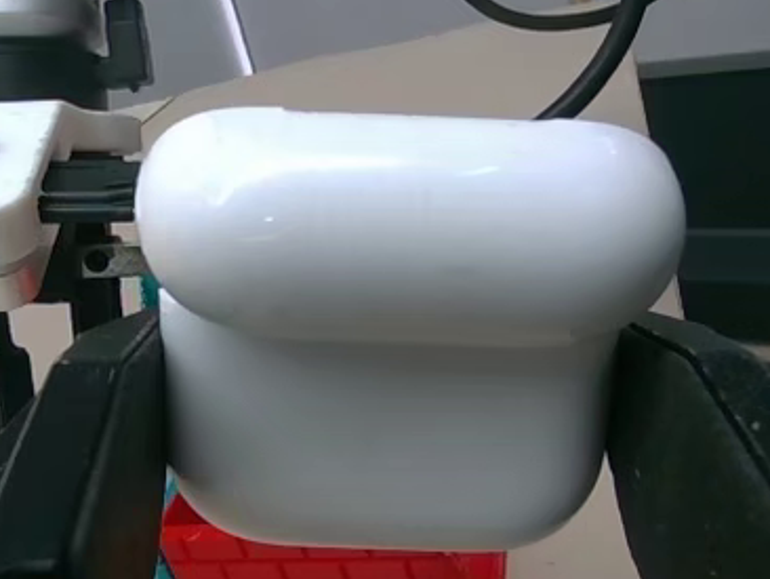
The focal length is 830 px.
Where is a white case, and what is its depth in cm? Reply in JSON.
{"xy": [409, 266], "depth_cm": 7.2}
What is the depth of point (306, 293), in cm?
7.4
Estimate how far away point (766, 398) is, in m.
0.069
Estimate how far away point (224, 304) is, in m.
0.076
